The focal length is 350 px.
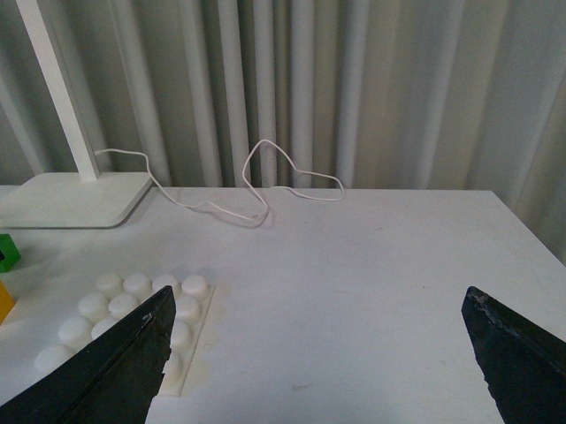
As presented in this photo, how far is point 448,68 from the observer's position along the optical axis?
0.507 meters

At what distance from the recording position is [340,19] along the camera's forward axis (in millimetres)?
507

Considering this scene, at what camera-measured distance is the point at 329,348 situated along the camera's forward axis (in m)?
0.319

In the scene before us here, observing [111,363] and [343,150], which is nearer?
[111,363]

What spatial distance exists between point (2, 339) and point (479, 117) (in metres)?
0.697

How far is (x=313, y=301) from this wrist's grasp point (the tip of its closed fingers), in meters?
0.279

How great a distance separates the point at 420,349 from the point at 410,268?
11.8 centimetres

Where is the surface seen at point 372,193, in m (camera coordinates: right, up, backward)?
(0.147, 0.038, -0.581)

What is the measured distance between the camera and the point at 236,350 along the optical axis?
0.320 meters

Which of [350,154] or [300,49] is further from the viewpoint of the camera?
[350,154]

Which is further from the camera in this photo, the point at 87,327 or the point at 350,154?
the point at 350,154

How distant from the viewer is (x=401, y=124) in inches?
23.44

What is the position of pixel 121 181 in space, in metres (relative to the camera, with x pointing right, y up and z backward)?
(-0.271, 0.058, -0.588)

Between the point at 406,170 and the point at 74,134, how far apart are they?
55.1 cm

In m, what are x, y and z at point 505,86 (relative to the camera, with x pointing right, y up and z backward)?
(0.348, 0.204, -0.546)

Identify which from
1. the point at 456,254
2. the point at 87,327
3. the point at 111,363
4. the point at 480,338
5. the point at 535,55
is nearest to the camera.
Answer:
the point at 111,363

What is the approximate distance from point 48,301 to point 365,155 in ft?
1.647

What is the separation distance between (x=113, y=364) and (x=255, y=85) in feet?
1.760

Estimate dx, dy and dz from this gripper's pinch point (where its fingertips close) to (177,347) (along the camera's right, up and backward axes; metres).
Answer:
(-0.099, -0.091, -0.201)

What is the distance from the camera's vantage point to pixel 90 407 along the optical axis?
0.063 metres

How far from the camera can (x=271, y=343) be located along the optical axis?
326mm

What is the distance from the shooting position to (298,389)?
286 millimetres

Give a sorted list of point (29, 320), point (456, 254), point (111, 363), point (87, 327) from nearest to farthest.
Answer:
point (111, 363), point (87, 327), point (29, 320), point (456, 254)

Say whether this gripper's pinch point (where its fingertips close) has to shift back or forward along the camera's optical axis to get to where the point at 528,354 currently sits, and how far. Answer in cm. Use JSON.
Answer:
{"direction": "back", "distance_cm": 2.5}

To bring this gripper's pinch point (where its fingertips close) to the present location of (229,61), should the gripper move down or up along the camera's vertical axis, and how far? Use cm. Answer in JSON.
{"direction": "up", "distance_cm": 25.1}

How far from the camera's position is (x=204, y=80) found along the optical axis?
542 mm

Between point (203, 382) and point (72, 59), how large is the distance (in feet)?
1.668
